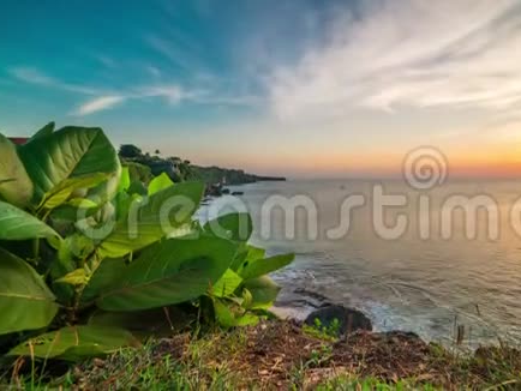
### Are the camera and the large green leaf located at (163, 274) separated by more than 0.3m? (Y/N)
Y

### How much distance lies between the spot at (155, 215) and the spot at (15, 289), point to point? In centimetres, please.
approx. 17.3cm

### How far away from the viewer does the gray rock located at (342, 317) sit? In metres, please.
approx. 2.908m

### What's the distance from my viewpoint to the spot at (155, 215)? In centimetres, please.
approx. 57.0cm

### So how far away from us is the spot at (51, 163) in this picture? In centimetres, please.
approx. 57.3cm

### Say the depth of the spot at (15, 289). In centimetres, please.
approx. 49.9cm

